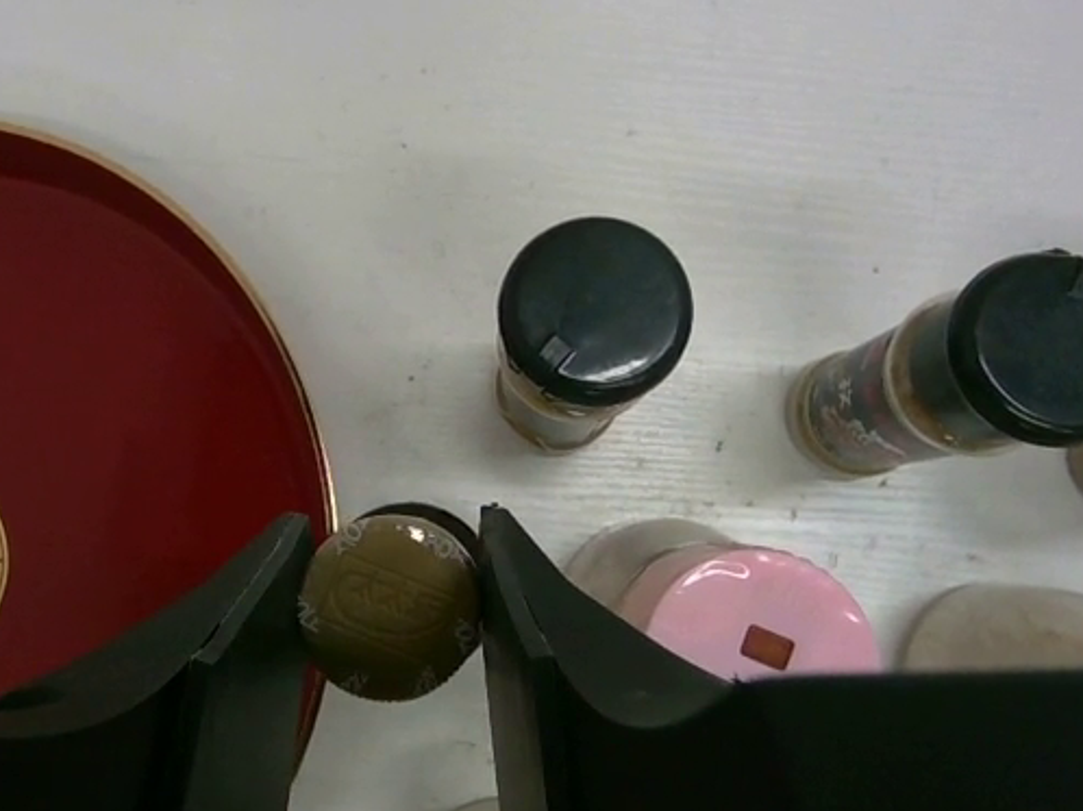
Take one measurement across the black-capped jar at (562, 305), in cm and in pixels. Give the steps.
Physical span ≈ 3.9 cm
Opposite edges: (519, 255), (640, 395)
Span in pixels = √((640 − 519)² + (395 − 255)²) = 185 px
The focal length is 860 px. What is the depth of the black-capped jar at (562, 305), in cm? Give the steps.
Depth = focal length × physical span ÷ span in pixels = 860 × 3.9 ÷ 185 = 18.1 cm
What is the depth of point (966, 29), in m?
0.292
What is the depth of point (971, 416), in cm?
18.1
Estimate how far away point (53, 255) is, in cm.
30.0
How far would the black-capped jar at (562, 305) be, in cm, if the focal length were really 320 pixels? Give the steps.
Depth = focal length × physical span ÷ span in pixels = 320 × 3.9 ÷ 185 = 6.7 cm
